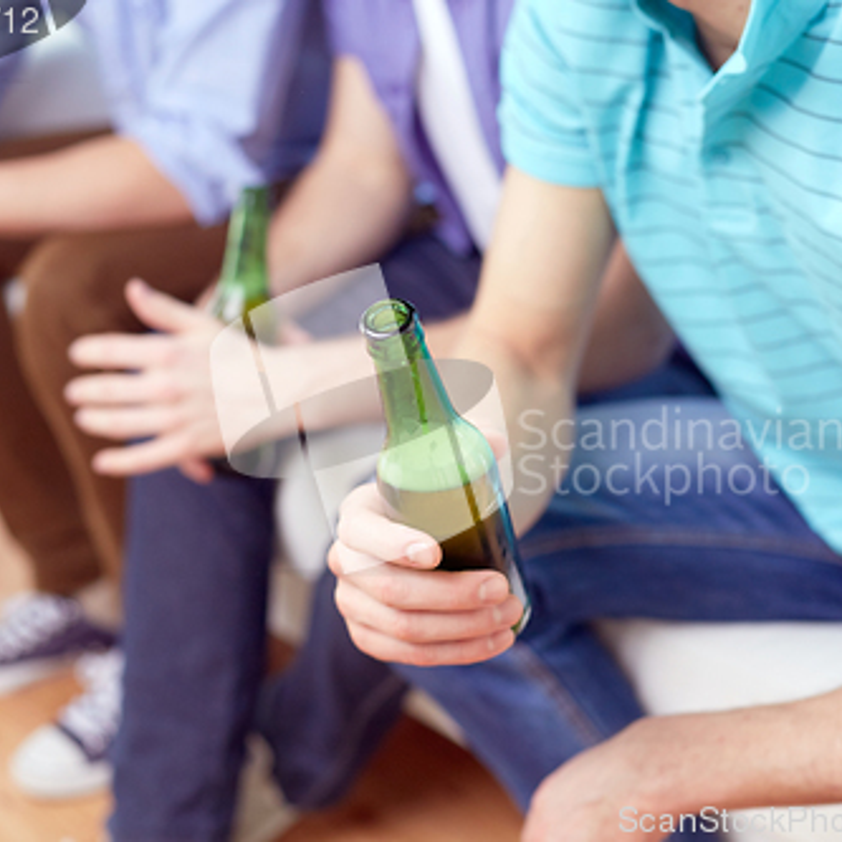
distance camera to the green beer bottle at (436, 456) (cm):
93
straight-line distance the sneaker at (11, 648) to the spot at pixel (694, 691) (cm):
89
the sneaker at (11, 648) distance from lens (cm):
177
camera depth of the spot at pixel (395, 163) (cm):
148
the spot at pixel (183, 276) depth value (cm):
154
